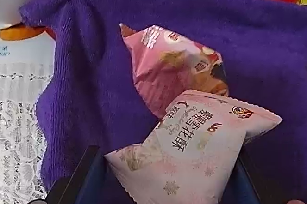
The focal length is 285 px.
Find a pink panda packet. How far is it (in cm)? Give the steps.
Location: (171, 64)
Opposite edges: (132, 73), (218, 53)
Size in pixels = √((218 - 132)² + (73 - 53)²) = 88 px
Real size ≈ 5.4 cm
Distance from the camera = focal length · real size / size in pixels = 285 · 5.4 / 88 = 17.5 cm
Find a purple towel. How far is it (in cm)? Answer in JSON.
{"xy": [264, 45], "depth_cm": 26.9}
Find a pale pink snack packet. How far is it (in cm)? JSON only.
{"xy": [193, 157], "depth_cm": 10.5}
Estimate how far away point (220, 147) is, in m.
0.107
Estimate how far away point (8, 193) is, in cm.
14.7
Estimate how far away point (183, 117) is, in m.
0.117
